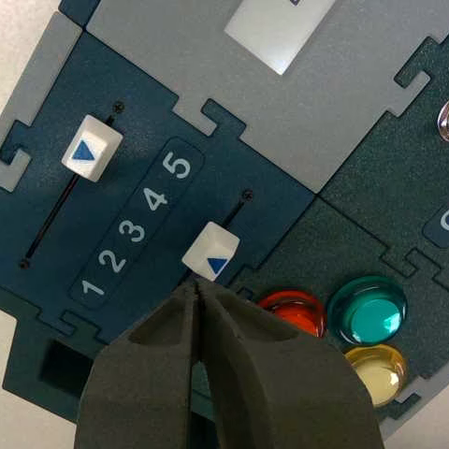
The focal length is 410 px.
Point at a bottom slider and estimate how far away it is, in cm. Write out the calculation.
Position in the image: (210, 251)
Opposite edges: (195, 272), (227, 230)
Span in pixels = sqrt((227 - 195)**2 + (272 - 230)**2) = 53 px
Actual span ~ 1.9 cm
Depth = focal length * actual span / span in pixels = 410 * 1.9 / 53 = 14.7 cm
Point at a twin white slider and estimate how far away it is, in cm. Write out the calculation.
Position in the image: (92, 148)
Opposite edges: (77, 175), (106, 123)
Span in pixels = sqrt((106 - 77)**2 + (175 - 123)**2) = 60 px
Actual span ~ 1.9 cm
Depth = focal length * actual span / span in pixels = 410 * 1.9 / 60 = 13.0 cm
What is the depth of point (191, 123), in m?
0.140
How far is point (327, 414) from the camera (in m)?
0.069
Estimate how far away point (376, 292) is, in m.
0.158
